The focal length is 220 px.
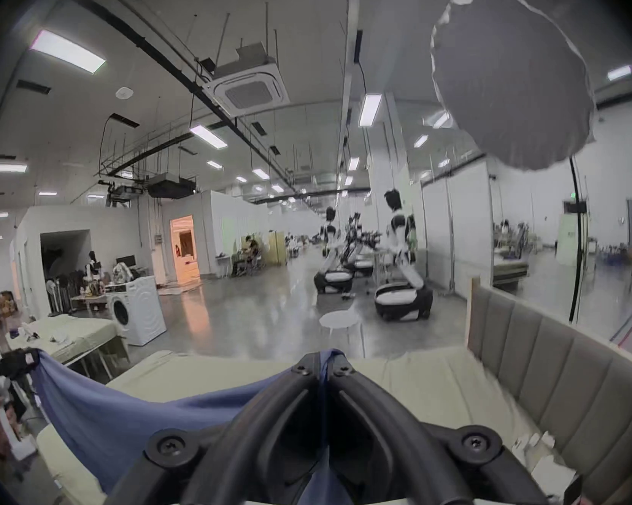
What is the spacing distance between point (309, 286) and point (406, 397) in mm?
4288

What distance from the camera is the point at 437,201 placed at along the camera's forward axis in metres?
3.28

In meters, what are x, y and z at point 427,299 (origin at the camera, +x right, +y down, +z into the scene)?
(1.325, 0.544, 2.299)

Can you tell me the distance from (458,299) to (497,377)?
8.374 feet

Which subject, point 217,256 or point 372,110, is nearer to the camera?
point 372,110

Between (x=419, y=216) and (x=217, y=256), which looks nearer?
(x=419, y=216)

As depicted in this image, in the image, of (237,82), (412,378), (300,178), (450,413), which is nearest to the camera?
(450,413)

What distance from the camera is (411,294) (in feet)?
7.69

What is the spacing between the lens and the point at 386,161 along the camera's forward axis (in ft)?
18.86

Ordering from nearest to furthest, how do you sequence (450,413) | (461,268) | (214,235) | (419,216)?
(450,413) < (461,268) < (419,216) < (214,235)

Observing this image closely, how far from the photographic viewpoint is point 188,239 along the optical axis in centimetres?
737.5

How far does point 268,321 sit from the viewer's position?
2988 millimetres

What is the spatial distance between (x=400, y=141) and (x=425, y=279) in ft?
13.65

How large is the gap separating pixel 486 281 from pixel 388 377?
83.70 inches

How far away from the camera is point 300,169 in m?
8.77

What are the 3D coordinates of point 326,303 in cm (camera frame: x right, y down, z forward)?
(18.0, 84.8, 353.9)

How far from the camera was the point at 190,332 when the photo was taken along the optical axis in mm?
2643

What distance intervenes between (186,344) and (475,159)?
36.681 feet

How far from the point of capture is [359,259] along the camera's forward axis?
5.50m

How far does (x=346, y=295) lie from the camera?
11.884 feet

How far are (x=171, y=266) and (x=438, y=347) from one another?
8.62 metres

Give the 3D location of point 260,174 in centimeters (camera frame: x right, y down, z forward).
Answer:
(-209.9, -297.5, 776.8)

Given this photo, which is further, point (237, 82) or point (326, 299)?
point (326, 299)
